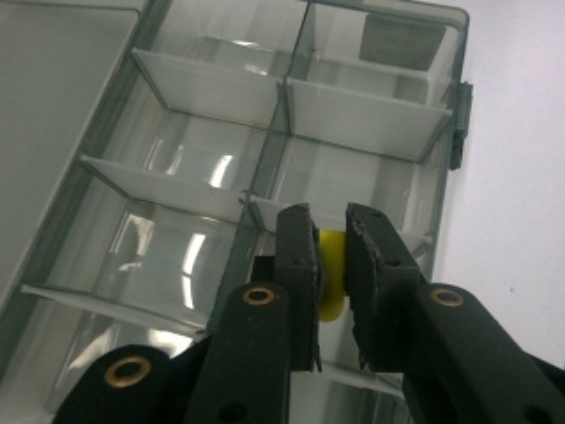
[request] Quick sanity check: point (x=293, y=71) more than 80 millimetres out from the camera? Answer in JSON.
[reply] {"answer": true}
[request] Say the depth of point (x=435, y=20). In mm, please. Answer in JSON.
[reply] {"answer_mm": 155}
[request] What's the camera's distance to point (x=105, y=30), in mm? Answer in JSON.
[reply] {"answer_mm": 199}
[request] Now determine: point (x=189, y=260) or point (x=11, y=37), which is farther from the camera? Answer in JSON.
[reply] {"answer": "point (x=11, y=37)"}
